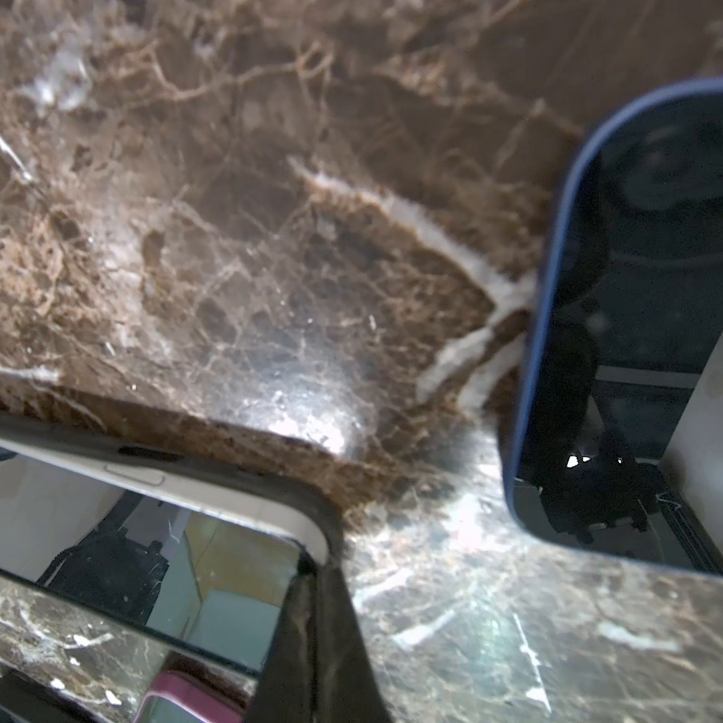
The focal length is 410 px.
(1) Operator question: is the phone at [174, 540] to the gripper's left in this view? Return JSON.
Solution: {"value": true}
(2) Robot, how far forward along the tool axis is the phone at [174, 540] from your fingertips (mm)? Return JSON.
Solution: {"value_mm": 21}
